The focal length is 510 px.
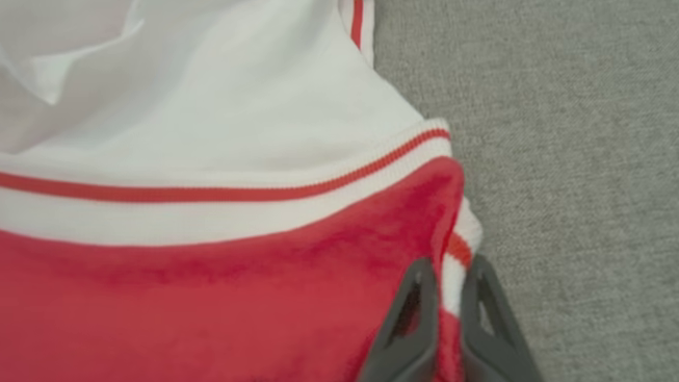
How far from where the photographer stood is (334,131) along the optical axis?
139mm

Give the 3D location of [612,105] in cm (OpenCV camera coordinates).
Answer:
(7.7, -2.5, 13.6)

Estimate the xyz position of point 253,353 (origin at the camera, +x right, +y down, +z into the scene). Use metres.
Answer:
(-0.017, 0.032, 0.103)

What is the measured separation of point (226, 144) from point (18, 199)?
0.052 meters

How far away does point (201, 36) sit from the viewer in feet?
0.546

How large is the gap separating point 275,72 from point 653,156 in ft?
0.353

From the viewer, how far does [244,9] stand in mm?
172

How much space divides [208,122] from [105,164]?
0.091ft

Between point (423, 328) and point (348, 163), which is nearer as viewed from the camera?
point (423, 328)

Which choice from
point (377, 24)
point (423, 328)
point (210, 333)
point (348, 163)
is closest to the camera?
point (423, 328)

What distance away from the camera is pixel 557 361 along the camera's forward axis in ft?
0.317

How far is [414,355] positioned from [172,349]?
5.8 cm

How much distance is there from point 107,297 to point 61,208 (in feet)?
0.095

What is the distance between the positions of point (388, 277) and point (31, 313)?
79 mm

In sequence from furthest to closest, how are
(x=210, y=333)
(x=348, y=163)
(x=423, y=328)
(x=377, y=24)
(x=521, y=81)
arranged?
(x=377, y=24) > (x=521, y=81) > (x=348, y=163) > (x=210, y=333) > (x=423, y=328)

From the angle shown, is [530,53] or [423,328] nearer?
[423,328]

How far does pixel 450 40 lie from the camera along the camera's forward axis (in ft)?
0.564

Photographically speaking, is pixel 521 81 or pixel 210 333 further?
pixel 521 81

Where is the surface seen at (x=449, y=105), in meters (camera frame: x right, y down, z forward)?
(0.033, -0.025, 0.151)

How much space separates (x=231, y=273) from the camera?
120mm

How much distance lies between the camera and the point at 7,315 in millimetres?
123

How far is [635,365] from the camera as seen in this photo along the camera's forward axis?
92mm

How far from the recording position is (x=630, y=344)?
0.311ft
